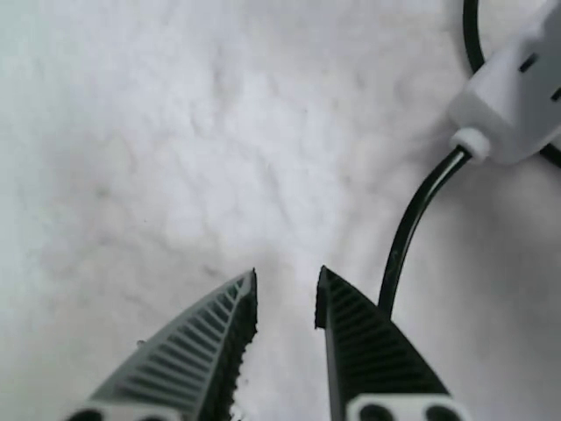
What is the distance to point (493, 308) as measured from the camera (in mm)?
131

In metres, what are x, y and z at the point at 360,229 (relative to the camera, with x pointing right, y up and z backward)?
(0.030, -0.008, -0.137)

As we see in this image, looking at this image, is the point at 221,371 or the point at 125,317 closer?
the point at 221,371

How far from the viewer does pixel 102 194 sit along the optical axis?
155 mm

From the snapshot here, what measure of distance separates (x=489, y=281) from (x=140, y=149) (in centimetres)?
13.0

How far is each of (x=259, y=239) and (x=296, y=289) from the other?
2.2cm

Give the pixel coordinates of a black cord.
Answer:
(413,219)

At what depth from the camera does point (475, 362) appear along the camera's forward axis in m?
0.133

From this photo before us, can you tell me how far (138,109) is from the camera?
0.493 feet

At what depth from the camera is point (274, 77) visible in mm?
139

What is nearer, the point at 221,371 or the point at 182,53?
the point at 221,371

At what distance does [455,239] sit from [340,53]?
0.072m

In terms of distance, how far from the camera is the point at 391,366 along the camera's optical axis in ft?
0.288

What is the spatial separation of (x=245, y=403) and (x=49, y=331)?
0.085 m

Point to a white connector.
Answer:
(516,97)

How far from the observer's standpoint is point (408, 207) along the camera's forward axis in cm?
12.6

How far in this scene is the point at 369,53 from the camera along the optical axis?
132mm

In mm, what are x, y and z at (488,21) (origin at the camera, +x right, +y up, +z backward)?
(67, 57, -124)

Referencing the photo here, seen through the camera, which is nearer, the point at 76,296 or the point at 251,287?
the point at 251,287
